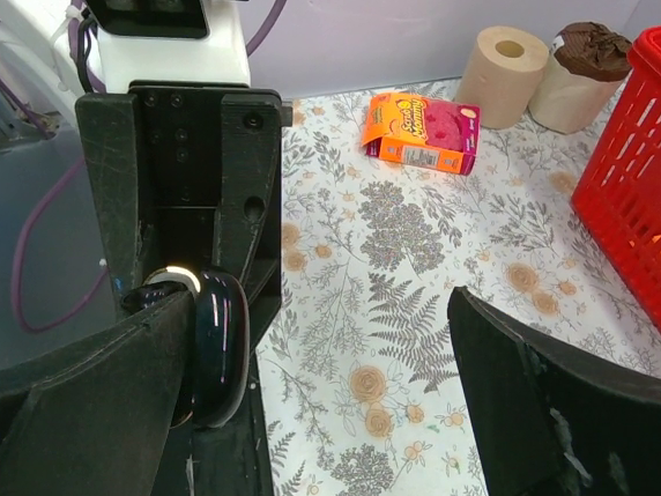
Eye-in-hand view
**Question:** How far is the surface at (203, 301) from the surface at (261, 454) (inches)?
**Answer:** 14.6

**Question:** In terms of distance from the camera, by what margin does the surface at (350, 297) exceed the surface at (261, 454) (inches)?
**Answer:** 3.5

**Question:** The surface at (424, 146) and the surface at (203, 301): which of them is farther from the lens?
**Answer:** surface at (424, 146)

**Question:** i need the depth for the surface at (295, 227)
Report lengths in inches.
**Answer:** 23.6

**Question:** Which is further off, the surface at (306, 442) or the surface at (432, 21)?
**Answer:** surface at (432, 21)

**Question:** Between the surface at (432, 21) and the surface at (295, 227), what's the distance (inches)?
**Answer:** 16.5

